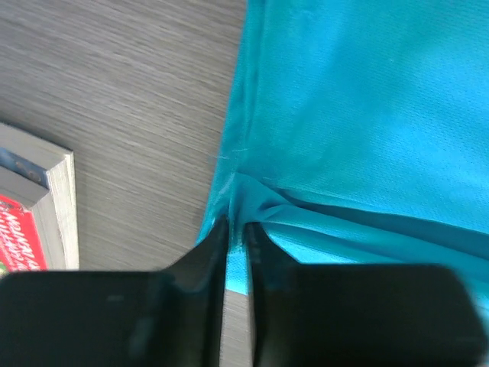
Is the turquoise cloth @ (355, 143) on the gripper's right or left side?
Right.
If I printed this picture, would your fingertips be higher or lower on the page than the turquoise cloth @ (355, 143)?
Lower.
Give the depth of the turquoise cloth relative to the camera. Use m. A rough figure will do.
About 0.14 meters.
